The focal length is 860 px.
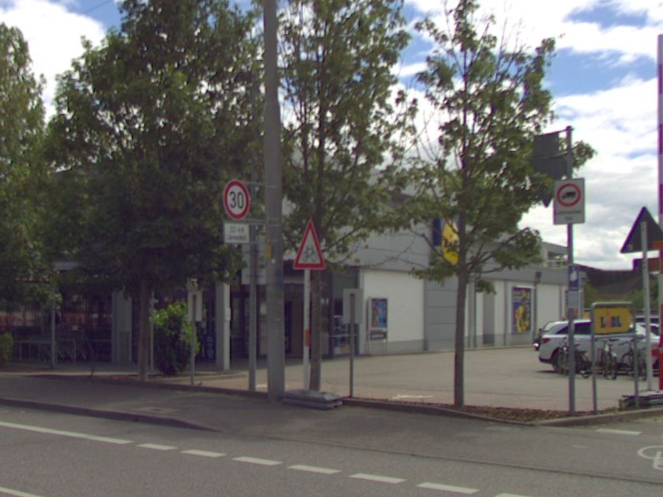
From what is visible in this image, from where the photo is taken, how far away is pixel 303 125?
1466 centimetres

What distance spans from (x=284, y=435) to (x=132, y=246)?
232 inches

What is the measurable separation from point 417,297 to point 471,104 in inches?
977

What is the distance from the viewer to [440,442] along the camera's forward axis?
10.9 meters

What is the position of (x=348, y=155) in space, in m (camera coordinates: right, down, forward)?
(0.24, -1.61, 15.83)

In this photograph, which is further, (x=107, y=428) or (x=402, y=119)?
(x=402, y=119)

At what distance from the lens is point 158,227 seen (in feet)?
52.2

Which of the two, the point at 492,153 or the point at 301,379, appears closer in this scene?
the point at 492,153

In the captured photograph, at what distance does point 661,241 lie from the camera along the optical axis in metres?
15.5

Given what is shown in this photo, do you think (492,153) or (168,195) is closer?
(492,153)

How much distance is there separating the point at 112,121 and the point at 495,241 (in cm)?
796

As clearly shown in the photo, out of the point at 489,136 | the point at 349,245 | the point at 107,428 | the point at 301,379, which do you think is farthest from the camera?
the point at 301,379

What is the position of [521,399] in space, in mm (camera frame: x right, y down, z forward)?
(4043, 3229, 19937)

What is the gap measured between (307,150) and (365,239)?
206 cm

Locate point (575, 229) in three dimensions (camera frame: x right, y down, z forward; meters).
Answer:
(3.32, -0.24, 13.03)

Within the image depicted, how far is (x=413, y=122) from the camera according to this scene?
15540mm

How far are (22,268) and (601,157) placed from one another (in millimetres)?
12580

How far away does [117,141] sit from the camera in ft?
52.0

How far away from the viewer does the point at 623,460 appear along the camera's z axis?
389 inches

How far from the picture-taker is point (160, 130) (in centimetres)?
1553

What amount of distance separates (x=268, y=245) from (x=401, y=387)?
433 inches

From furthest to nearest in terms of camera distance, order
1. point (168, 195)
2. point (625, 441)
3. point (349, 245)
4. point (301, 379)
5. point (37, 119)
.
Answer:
point (301, 379) → point (37, 119) → point (349, 245) → point (168, 195) → point (625, 441)

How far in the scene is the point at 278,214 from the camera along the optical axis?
13.4 m
